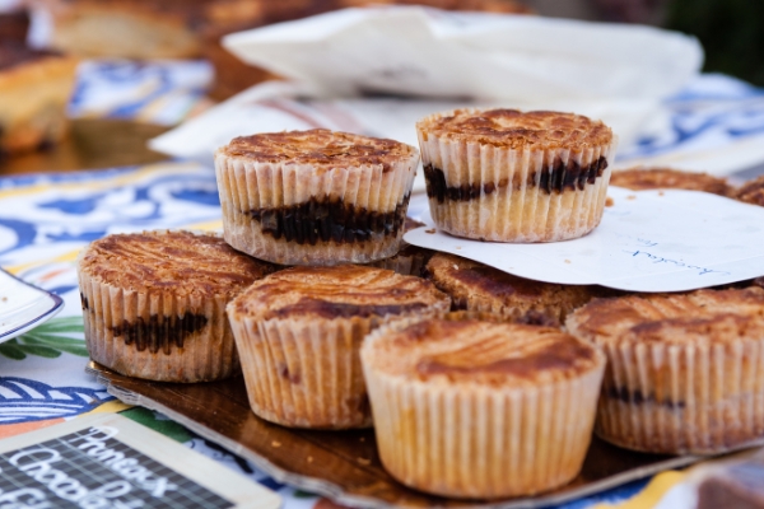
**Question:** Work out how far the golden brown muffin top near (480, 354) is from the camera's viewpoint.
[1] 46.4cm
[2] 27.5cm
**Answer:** 1

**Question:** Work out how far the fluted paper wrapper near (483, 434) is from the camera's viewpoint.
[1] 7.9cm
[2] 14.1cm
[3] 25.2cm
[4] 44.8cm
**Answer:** 4

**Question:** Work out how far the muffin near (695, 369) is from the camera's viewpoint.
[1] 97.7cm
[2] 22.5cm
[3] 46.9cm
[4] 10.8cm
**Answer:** 3

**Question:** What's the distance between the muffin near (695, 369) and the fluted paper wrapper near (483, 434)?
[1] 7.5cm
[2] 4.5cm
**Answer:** 1

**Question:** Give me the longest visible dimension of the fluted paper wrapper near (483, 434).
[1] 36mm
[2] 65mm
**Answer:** 2

